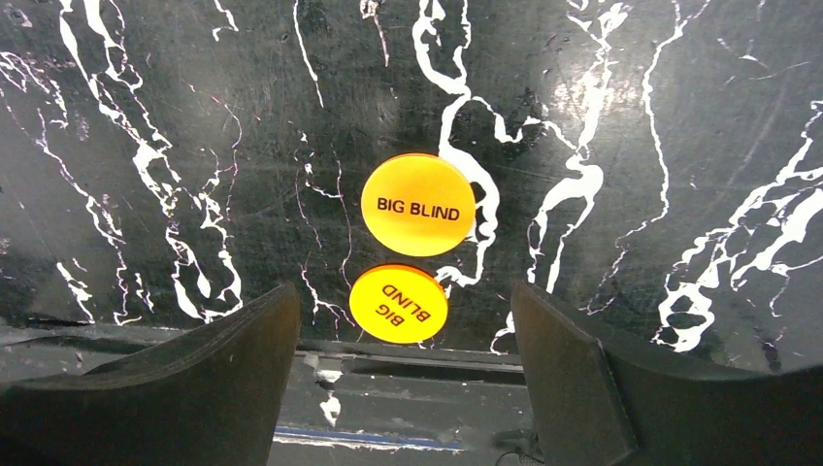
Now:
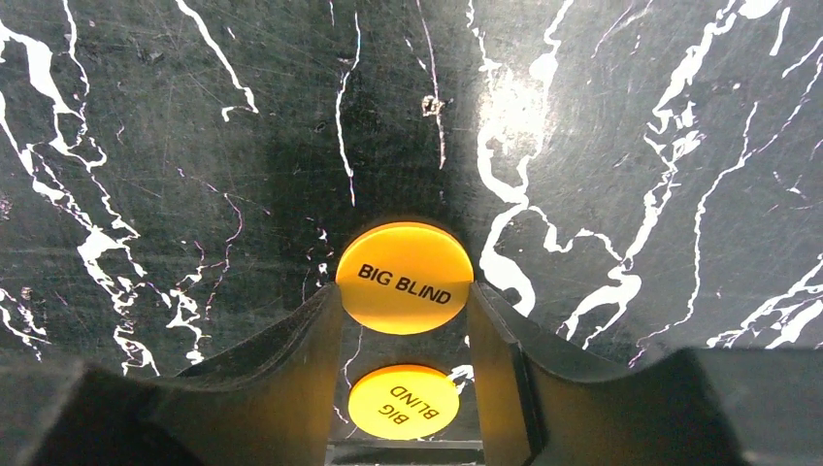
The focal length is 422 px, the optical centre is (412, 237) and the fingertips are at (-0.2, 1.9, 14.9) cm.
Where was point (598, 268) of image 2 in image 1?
[554, 158]
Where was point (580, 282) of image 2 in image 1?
[540, 175]
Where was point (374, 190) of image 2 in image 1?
[336, 92]
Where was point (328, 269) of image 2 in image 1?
[312, 169]
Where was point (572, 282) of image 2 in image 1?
[531, 175]
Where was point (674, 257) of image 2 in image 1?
[632, 143]
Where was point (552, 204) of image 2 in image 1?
[494, 93]
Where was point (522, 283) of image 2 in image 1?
[483, 178]
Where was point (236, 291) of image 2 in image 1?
[245, 193]
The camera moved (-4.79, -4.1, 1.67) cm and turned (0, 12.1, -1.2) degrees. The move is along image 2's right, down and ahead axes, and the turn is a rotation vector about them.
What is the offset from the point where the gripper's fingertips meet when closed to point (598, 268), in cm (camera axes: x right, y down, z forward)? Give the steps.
In image 1: (554, 158)
Lens distortion: small
With the camera's turn undone = (554, 158) rotated by (0, -12.1, 1.2) degrees = (462, 164)
Shift in x = 462 − 598 = -136 px
Pixels from centre = 462 − 412 = 50 px
Depth = (focal length × move right − pixels from centre × move ahead) / shift = (422 × (-4.79) − 50 × 1.67) / (-136) = (-2021.38 − 83.5) / (-136) = -2104.88 / (-136) = 15.5 cm
Right of the camera = (x − centre x) × depth / focal length = (598 − 412) × 15.5 / 422 = 6.8 cm
Down from the camera = (y − centre y) × depth / focal length = (268 − 237) × 15.5 / 422 = 1.1 cm
Offset = (right, down, depth) − fingertips = (6.8, 1.1, 15.5) − (-0.2, 1.9, 14.9) = (7.0, -0.8, 0.6) cm
Between the fingers? no
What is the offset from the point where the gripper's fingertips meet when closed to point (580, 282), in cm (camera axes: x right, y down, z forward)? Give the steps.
In image 1: (540, 175)
Lens distortion: small
With the camera's turn undone = (540, 175) rotated by (0, -12.1, 1.2) degrees = (448, 179)
Shift in x = 448 − 580 = -132 px
Pixels from centre = 448 − 412 = 36 px
Depth = (focal length × move right − pixels from centre × move ahead) / shift = (422 × (-4.79) − 36 × 1.67) / (-132) = (-2021.38 − 60.12) / (-132) = -2081.5 / (-132) = 15.8 cm
Right of the camera = (x − centre x) × depth / focal length = (580 − 412) × 15.8 / 422 = 6.3 cm
Down from the camera = (y − centre y) × depth / focal length = (282 − 237) × 15.8 / 422 = 1.7 cm
Offset = (right, down, depth) − fingertips = (6.3, 1.7, 15.8) − (-0.2, 1.9, 14.9) = (6.5, -0.2, 0.9) cm
Between the fingers? no
